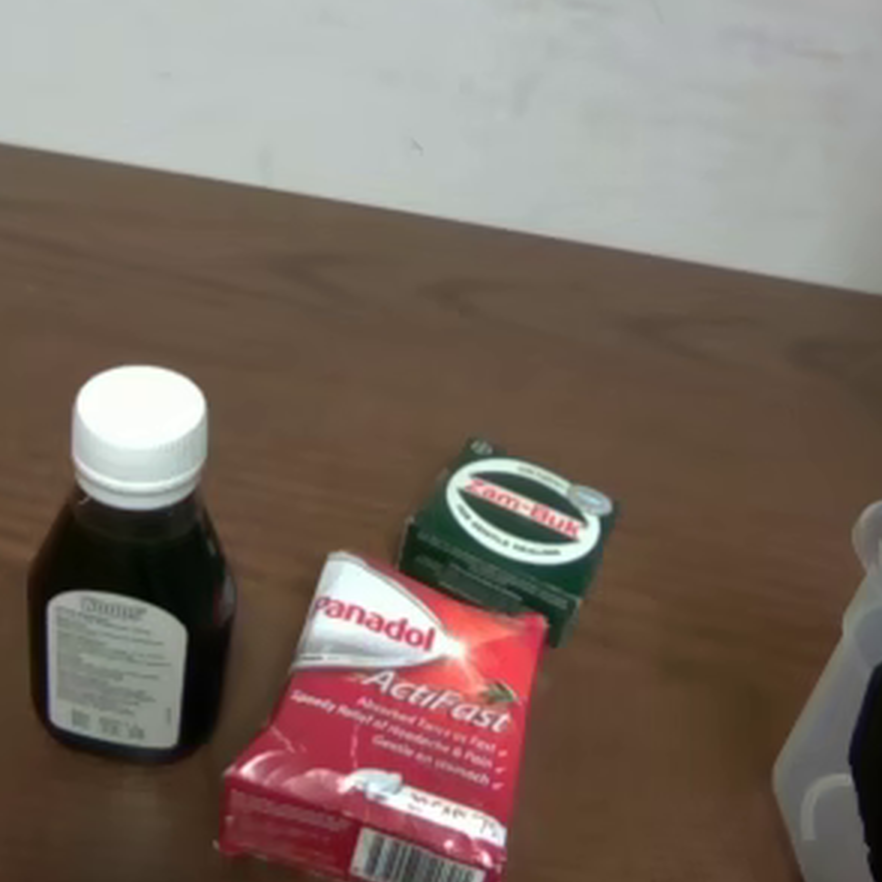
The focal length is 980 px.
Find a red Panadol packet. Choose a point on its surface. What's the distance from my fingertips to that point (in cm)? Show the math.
Where the fingertips would meet: pixel (360, 719), depth ~ 9.5 cm
Red Panadol packet: pixel (373, 778), depth ~ 23.6 cm
Forward = object depth - fingertip depth = 23.6 - 9.5 = 14.1 cm
Right of the fingertips ~ 0.2 cm
Down from the fingertips ~ 6.5 cm
Straight-line distance = sqrt(forward**2 + right**2 + down**2) = sqrt(14.1**2 + 0.2**2 + 6.5**2) = 15.5 cm
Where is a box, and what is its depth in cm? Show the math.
Position in the image: (505, 532)
Opposite edges: (429, 497), (593, 577)
Apparent size = sqrt((593 - 429)**2 + (577 - 497)**2) = 182 px
Actual size ~ 6.1 cm
Depth = focal length * actual size / apparent size = 980 * 6.1 / 182 = 32.8 cm
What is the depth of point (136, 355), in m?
0.435
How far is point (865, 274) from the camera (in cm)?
62.0
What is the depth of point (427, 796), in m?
0.235
